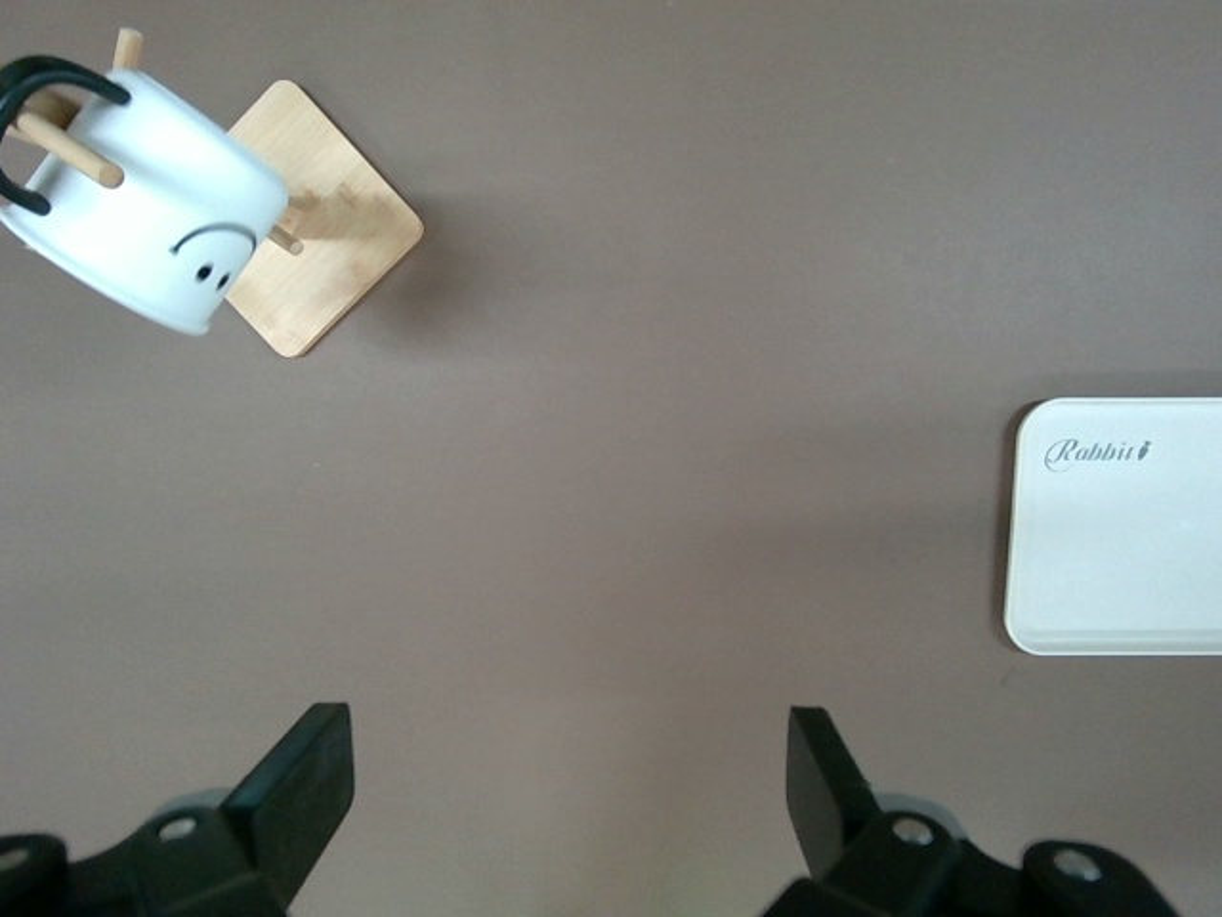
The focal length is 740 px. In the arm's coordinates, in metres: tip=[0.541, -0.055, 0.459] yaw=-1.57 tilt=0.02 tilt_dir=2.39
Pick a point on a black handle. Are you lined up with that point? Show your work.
Black handle: pixel (52, 67)
Going straight down, the gripper lands at: (613, 483)
Error right in the picture ≈ -0.210 m
Error up in the picture ≈ 0.209 m
Picture right, in the arm's axes = (cos(yaw), sin(yaw)) = (cos(-1.57), sin(-1.57)) = (0.001, -1.000)
Picture up, in the arm's axes = (-sin(yaw), cos(yaw)) = (1.000, 0.001)
Move = error right × picture right + error up × picture up = -0.210 × (0.001, -1.000) + 0.209 × (1.000, 0.001) = (0.209, 0.210) m
Goal = tip + move = (0.541, -0.055) + (0.209, 0.210) = (0.750, 0.155) m
Distance to move = √(0.209² + 0.210²) = 0.296 m
Lined up (within 0.02 m)? 0.296 ≥ 0.02, so no
